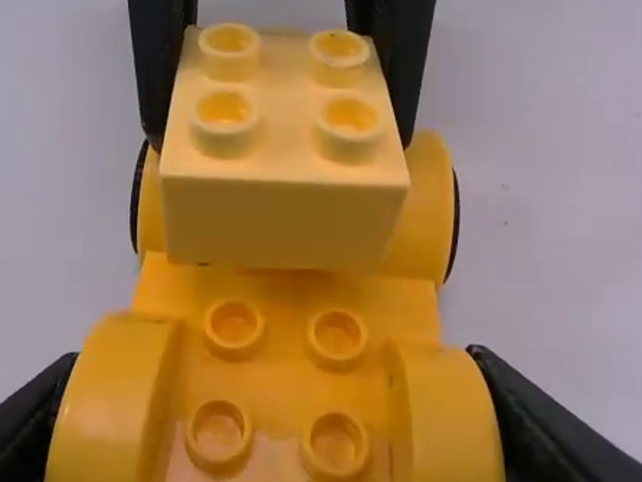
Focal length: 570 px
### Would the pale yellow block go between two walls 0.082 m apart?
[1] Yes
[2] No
1

